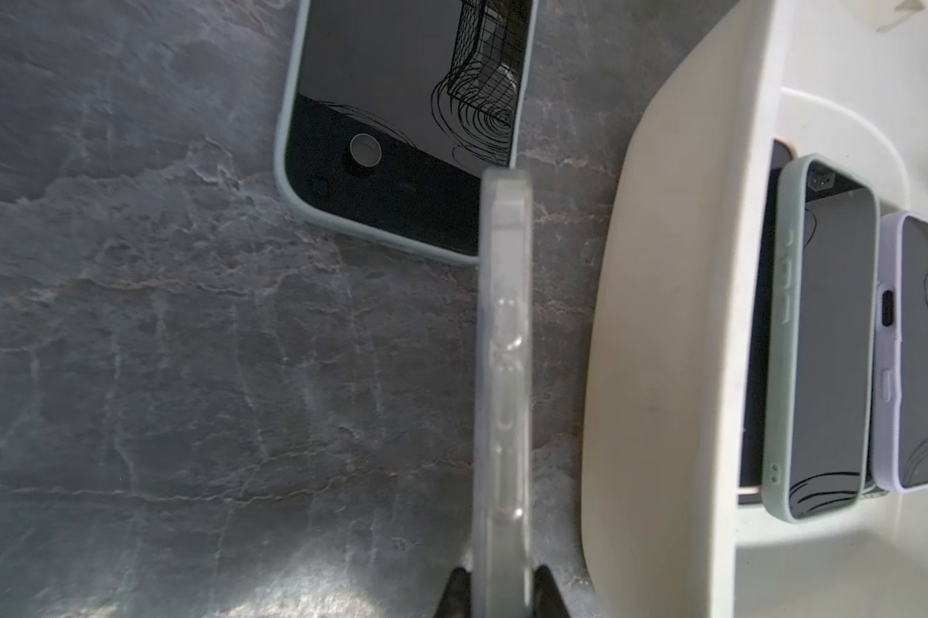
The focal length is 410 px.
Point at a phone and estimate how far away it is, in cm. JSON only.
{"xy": [828, 207], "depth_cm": 18.3}
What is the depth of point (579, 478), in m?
0.18
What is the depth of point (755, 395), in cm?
17.6
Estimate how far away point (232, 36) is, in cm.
11.5
